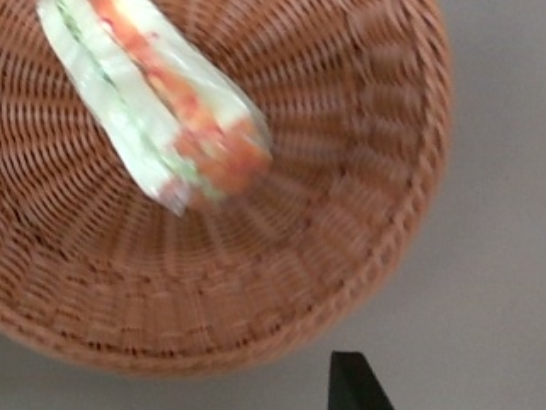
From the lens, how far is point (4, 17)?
33.2cm

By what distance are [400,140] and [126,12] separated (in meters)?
0.154

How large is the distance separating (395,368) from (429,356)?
0.076 ft

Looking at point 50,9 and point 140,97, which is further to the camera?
point 50,9

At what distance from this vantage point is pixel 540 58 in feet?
1.246

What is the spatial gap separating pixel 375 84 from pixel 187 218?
129 mm

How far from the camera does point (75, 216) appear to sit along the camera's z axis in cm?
37.6

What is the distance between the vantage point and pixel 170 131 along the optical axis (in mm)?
251

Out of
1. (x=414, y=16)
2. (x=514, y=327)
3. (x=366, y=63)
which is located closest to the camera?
(x=414, y=16)

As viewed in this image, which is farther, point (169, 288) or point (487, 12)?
point (169, 288)

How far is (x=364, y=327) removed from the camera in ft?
1.443

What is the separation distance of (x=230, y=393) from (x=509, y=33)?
283mm

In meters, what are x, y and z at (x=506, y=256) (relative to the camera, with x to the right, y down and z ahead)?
(0.141, 0.030, 0.427)

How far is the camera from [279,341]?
1.202ft

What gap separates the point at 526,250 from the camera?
16.81 inches

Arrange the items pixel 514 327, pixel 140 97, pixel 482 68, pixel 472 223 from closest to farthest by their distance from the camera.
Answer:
pixel 140 97 → pixel 482 68 → pixel 472 223 → pixel 514 327

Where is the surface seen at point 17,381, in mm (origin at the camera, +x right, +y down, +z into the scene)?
(-172, 120, 438)

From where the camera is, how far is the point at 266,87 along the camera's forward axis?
35.5cm

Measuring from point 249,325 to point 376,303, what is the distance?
9.6cm

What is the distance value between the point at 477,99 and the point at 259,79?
0.415 feet

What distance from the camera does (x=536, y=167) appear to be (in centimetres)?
40.5

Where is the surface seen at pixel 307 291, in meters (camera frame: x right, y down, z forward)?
(0.018, 0.047, 0.377)

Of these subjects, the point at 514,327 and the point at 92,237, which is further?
the point at 514,327
